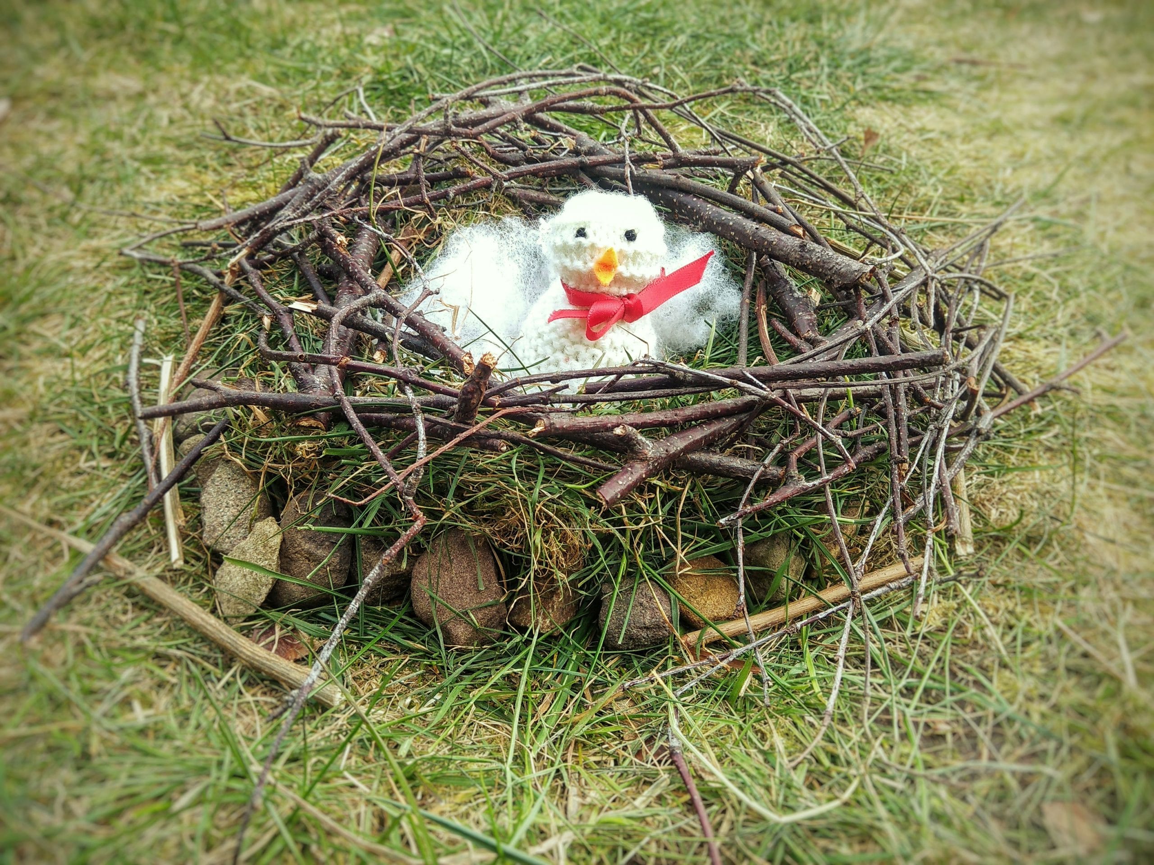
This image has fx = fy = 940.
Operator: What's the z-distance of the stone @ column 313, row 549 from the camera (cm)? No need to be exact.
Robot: 29 centimetres
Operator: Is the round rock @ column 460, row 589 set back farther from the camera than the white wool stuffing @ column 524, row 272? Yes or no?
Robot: No
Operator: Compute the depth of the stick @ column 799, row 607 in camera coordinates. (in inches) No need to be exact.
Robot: 11 inches
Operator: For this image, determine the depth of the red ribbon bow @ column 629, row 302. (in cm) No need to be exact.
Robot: 29 centimetres
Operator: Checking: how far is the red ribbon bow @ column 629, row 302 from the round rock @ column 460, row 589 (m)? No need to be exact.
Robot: 0.10 metres
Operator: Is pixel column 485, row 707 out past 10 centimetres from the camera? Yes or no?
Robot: Yes
